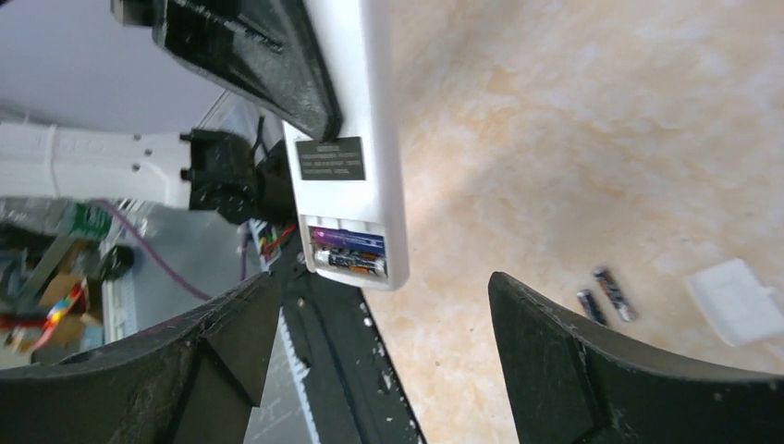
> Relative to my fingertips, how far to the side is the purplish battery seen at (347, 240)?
Left: 1.5 centimetres
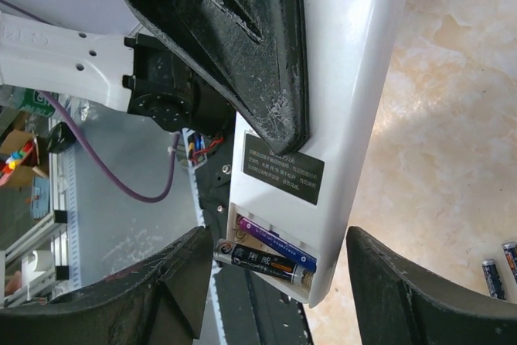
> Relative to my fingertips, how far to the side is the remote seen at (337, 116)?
Right: 2.0 centimetres
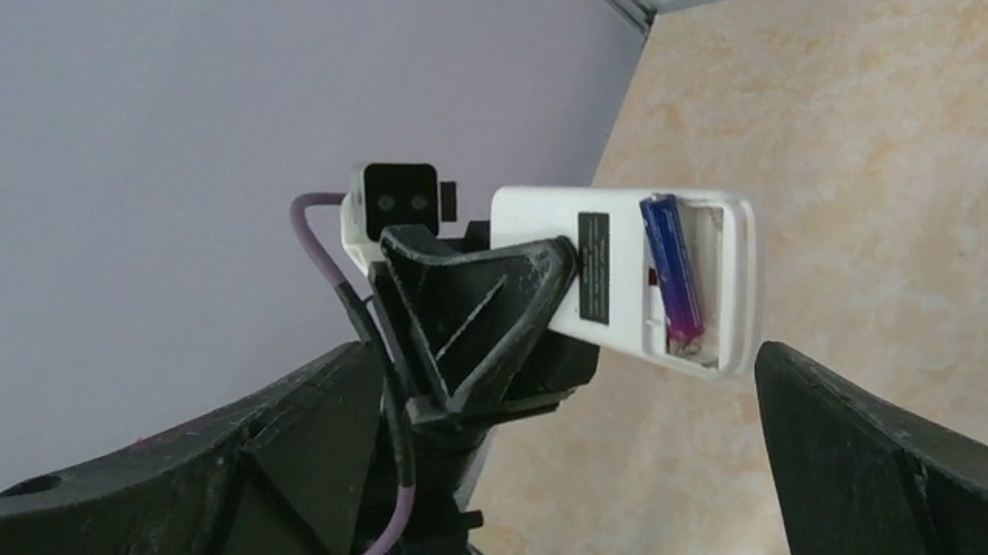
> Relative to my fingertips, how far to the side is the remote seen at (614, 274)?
Right: 1.5 centimetres
